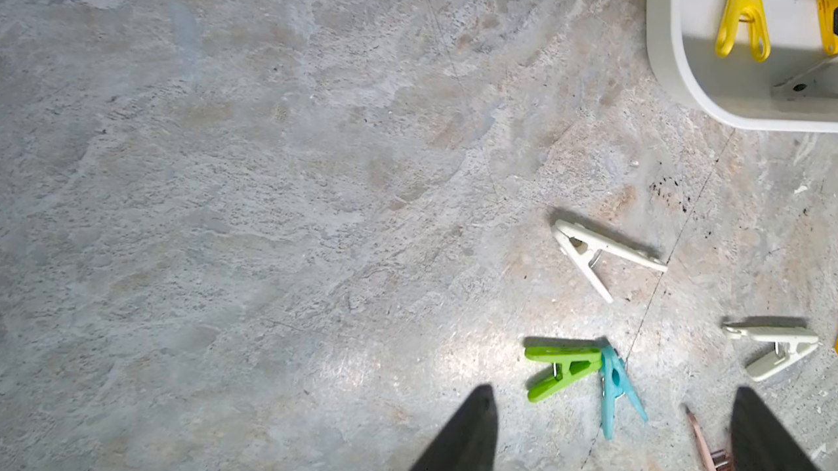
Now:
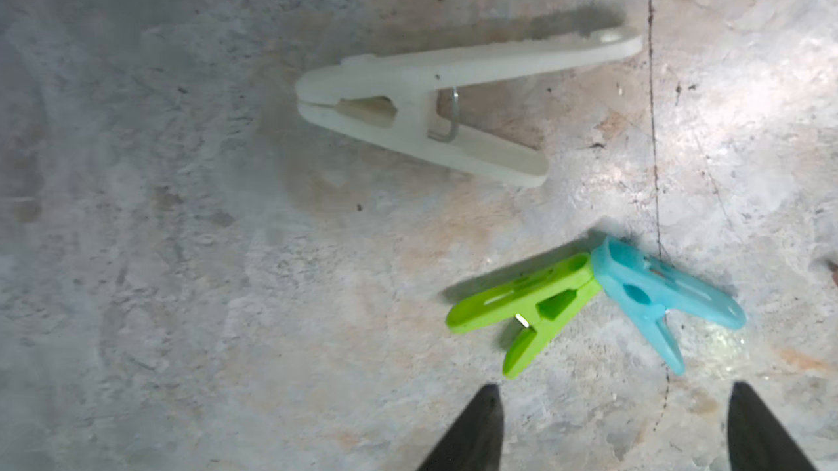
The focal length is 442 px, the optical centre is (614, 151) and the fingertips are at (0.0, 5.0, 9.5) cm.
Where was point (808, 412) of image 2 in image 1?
out of view
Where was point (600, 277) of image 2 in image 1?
[605, 360]
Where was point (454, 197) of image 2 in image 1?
[563, 292]
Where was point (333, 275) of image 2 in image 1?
[488, 302]
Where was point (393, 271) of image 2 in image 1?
[513, 315]
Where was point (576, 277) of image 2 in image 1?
[593, 355]
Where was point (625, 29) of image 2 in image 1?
[660, 261]
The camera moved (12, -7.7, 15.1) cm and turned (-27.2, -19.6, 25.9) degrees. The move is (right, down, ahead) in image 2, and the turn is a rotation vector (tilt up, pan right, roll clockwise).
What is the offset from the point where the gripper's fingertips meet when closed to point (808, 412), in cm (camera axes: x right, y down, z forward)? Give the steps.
In image 1: out of view, so can't triangulate
Depth by eye: about 19.1 cm
Right of the camera: about 8.4 cm
Down from the camera: about 10.5 cm
From the fingertips = (right, down, depth) - fingertips = (8.4, 10.5, 19.1) - (0.0, 5.0, 9.5) = (8.4, 5.5, 9.6) cm
Between the fingers? no
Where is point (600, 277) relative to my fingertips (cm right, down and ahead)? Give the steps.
In image 1: (605, 360)
Lens distortion: small
Corrected for the turn = (605, 360) rotated by (27.2, 19.6, -25.9) degrees = (798, 97)
Shift in x = 798 - 600 = 198 px
Pixels from centre = 798 - 614 = 184 px
Depth = (focal length * move right - pixels from centre * move ahead) / shift = (442 * 12 - 184 * 15.1) / 198 = (5304 - 2778.4) / 198 = 2525.6 / 198 = 12.8 cm
Right of the camera: about -0.4 cm
Down from the camera: about 3.4 cm
From the fingertips = (right, down, depth) - fingertips = (-0.4, 3.4, 12.8) - (0.0, 5.0, 9.5) = (-0.4, -1.6, 3.3) cm
Between the fingers? no
